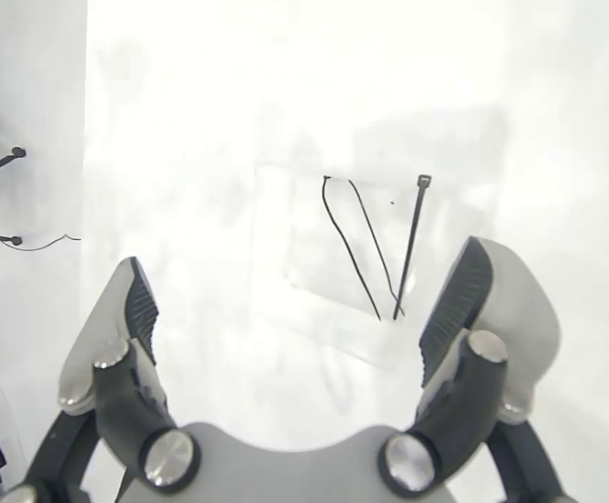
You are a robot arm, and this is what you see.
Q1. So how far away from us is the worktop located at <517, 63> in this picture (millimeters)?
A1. 137 millimeters

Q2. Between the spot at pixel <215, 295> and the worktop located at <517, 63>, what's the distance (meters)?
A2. 0.240 meters

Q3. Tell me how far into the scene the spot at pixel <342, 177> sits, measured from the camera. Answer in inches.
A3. 7.3 inches

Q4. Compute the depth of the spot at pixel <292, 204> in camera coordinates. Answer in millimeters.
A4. 205 millimeters

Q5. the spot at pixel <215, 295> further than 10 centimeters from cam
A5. yes

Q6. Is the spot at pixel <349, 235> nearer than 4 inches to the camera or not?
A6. no

